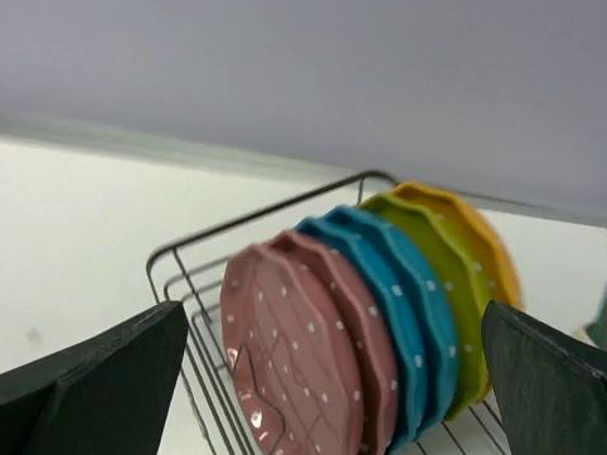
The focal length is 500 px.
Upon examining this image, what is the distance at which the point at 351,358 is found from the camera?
1.025 feet

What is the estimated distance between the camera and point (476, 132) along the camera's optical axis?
0.577 m

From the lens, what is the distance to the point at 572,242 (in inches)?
23.11

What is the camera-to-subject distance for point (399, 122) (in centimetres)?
58.9

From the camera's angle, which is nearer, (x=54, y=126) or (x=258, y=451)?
(x=258, y=451)

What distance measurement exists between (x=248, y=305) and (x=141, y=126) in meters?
0.383

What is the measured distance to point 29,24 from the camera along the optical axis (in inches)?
23.12

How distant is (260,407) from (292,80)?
0.359 meters

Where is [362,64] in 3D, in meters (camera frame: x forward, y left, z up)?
(0.538, -0.064, 0.175)

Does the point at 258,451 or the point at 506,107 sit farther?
the point at 506,107

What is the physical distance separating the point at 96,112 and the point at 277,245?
1.418 ft

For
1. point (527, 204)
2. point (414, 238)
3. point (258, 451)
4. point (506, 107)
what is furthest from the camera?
point (527, 204)

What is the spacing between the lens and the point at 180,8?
1.736 feet

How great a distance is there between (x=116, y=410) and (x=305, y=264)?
0.825ft

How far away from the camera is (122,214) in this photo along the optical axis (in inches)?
23.48

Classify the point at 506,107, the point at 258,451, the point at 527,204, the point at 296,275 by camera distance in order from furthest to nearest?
the point at 527,204
the point at 506,107
the point at 258,451
the point at 296,275

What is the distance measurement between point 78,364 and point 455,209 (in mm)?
319

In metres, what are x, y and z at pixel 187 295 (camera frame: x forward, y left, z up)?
(0.528, 0.122, -0.072)

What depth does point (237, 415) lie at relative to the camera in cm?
45.2

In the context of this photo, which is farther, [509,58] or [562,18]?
[509,58]

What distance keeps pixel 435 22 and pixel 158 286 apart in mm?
391

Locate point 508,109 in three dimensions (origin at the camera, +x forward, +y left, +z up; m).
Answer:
(0.541, -0.227, 0.131)

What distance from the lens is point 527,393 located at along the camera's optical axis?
4.22 inches
